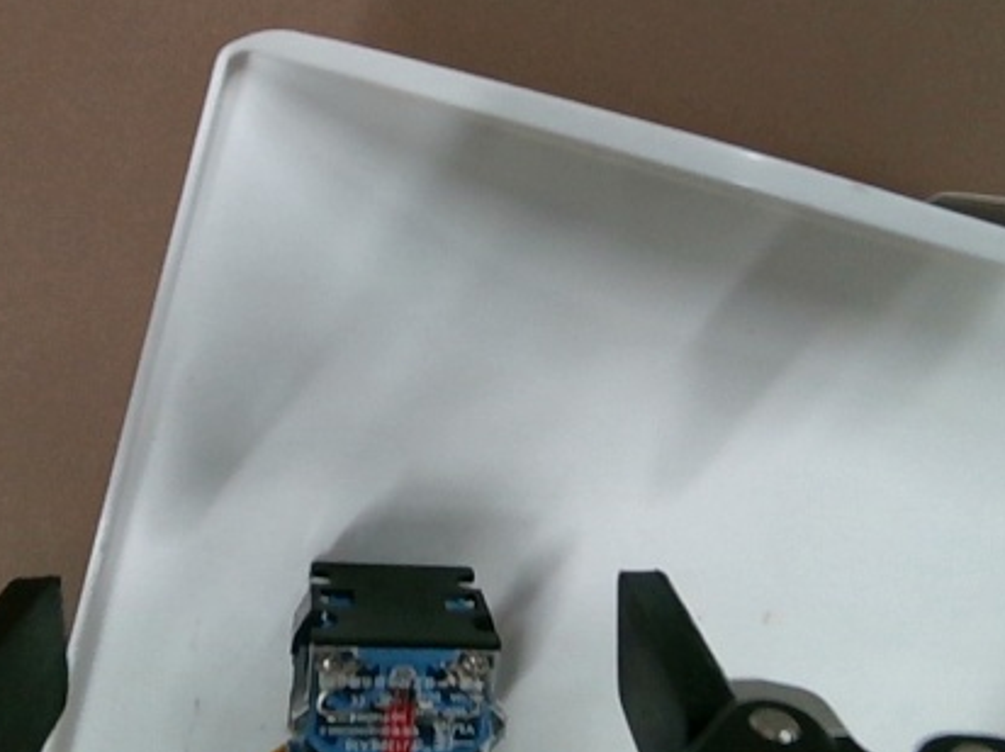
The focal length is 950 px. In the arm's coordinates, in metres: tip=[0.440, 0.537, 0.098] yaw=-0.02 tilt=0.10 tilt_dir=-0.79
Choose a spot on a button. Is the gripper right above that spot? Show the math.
Button: at (392, 702)
Going straight down, the gripper lands at: (338, 534)
Gap right in the picture ≈ 0.008 m
Gap up in the picture ≈ -0.017 m
Picture right, in the arm's axes = (cos(yaw), sin(yaw)) = (cos(-0.02), sin(-0.02)) = (1.000, -0.020)
Picture up, in the arm's axes = (-sin(yaw), cos(yaw)) = (0.020, 1.000)
Move = gap right · picture right + gap up · picture up = 0.008 · (1.000, -0.020) + (-0.017) · (0.020, 1.000) = (0.008, -0.017) m
New position = tip + move = (0.440, 0.537) + (0.008, -0.017) = (0.448, 0.520) m
Distance to move = √(0.008² + (-0.017)²) = 0.019 m
Lined up (within 0.02 m)? 0.019 < 0.02, so yes
